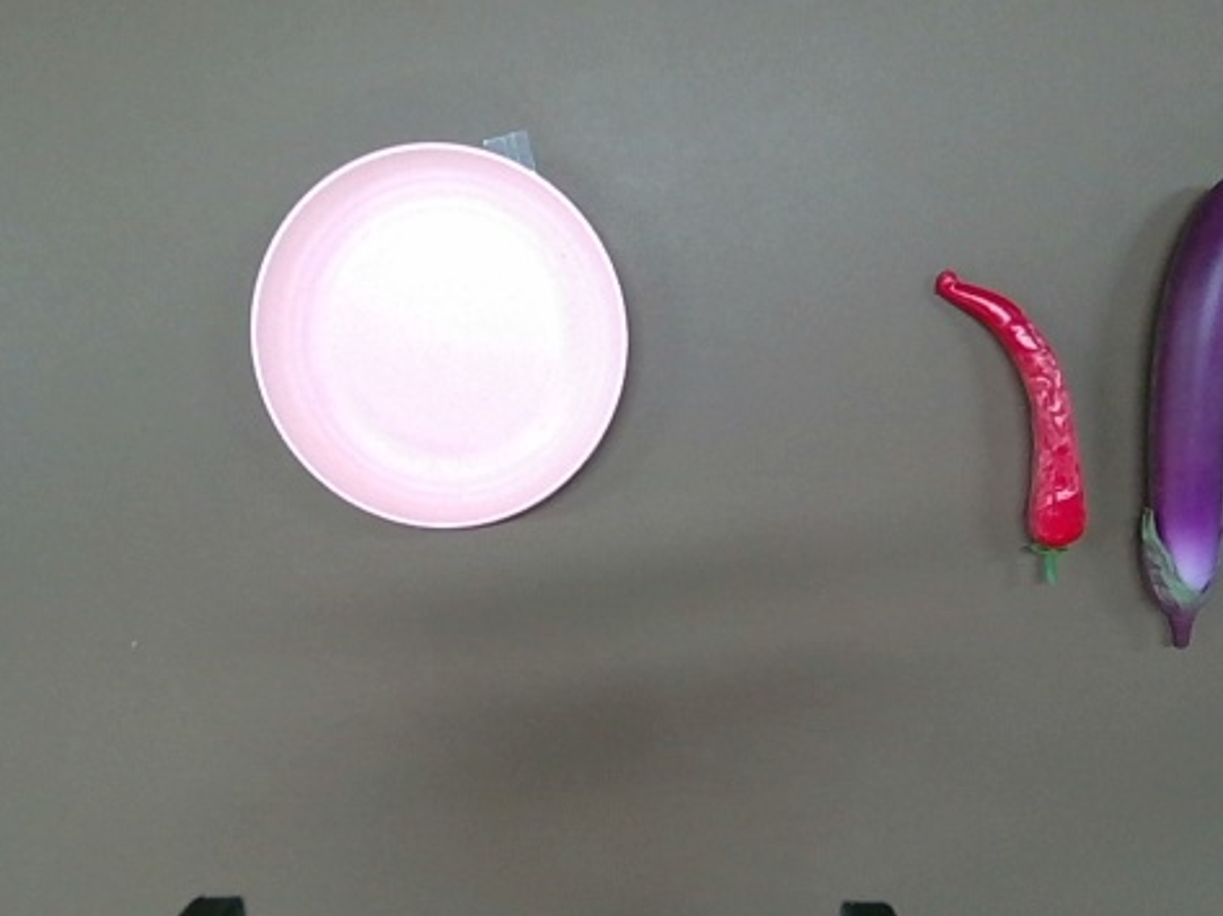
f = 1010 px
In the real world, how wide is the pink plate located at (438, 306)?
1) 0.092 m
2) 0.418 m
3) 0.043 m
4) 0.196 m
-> 4) 0.196 m
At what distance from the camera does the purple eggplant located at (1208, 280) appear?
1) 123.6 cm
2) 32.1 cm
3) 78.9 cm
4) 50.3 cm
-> 4) 50.3 cm
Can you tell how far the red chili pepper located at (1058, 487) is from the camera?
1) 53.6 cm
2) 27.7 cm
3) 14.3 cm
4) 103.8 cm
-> 1) 53.6 cm
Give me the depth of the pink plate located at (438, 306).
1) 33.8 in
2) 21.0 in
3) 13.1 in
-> 2) 21.0 in
